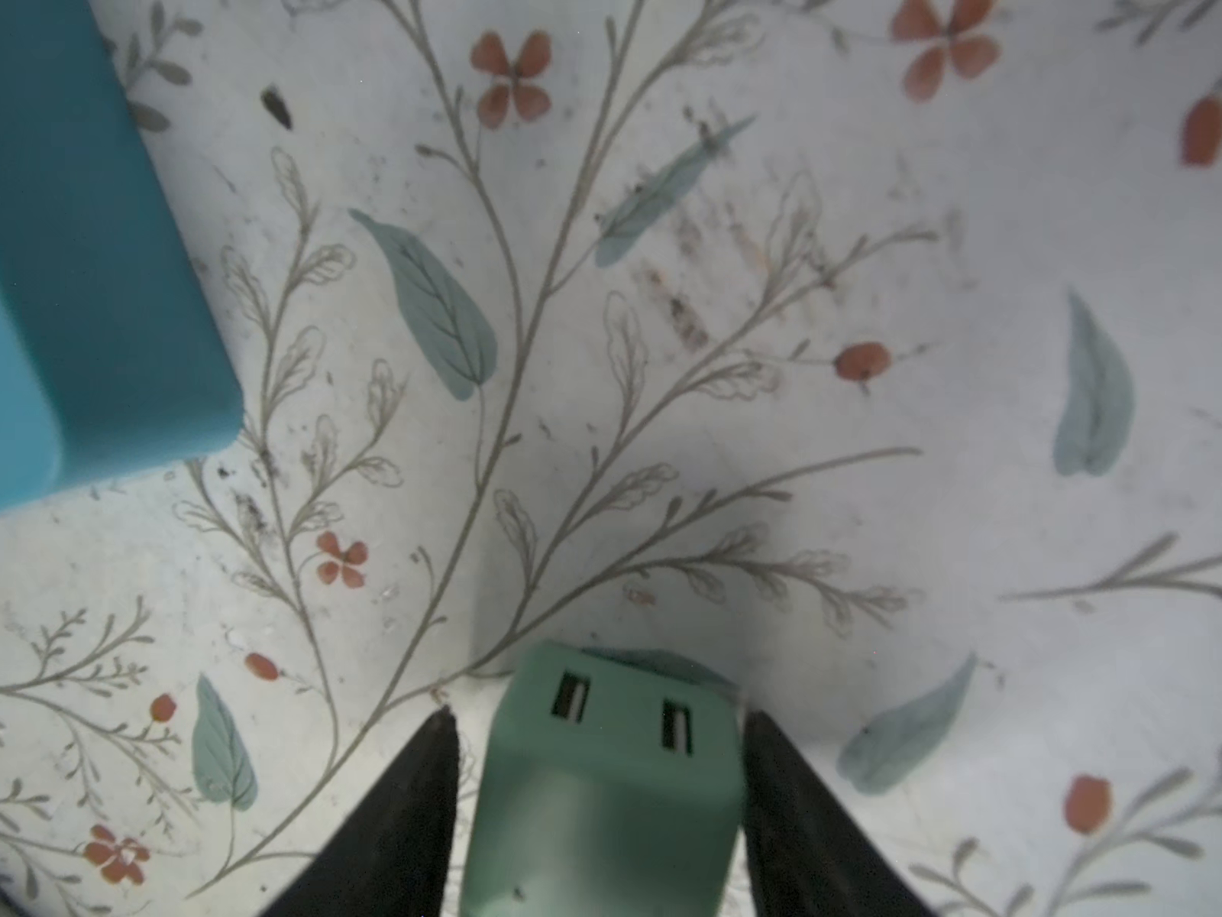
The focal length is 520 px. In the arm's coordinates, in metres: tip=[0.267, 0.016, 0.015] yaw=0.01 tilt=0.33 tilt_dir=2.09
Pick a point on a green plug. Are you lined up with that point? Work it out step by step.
Green plug: pixel (609, 793)
Going straight down, the gripper lands at: (594, 740)
Gap right in the image ≈ 0.005 m
Gap up in the image ≈ 0.007 m (measured in the arm's xy plane; from this camera angle, the point appears below the landing spot)
Image right, in the arm's axes = (cos(yaw), sin(yaw)) = (cos(0.01), sin(0.01)) = (1.000, 0.010)
Image up, in the arm's axes = (-sin(yaw), cos(yaw)) = (-0.010, 1.000)
Move = gap right × image right + gap up × image up = 0.005 × (1.000, 0.010) + 0.007 × (-0.010, 1.000) = (0.005, 0.007) m
New position = tip + move = (0.267, 0.016) + (0.005, 0.007) = (0.272, 0.023) m
Length of the move = √(0.005² + 0.007²) = 0.009 m
Lined up (within 0.02 m)? 0.009 < 0.02, so yes
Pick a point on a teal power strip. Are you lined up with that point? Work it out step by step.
Teal power strip: pixel (13, 277)
Going straight down, the gripper lands at: (594, 740)
Gap right in the image ≈ -0.072 m
Gap up in the image ≈ 0.075 m
Image right, in the arm's axes = (cos(yaw), sin(yaw)) = (cos(0.01), sin(0.01)) = (1.000, 0.010)
Image up, in the arm's axes = (-sin(yaw), cos(yaw)) = (-0.010, 1.000)
Move = gap right × image right + gap up × image up = -0.072 × (1.000, 0.010) + 0.075 × (-0.010, 1.000) = (-0.073, 0.074) m
New position = tip + move = (0.267, 0.016) + (-0.073, 0.074) = (0.194, 0.090) m
Length of the move = √((-0.073)² + 0.074²) = 0.104 m
Lined up (within 0.02 m)? 0.104 ≥ 0.02, so no
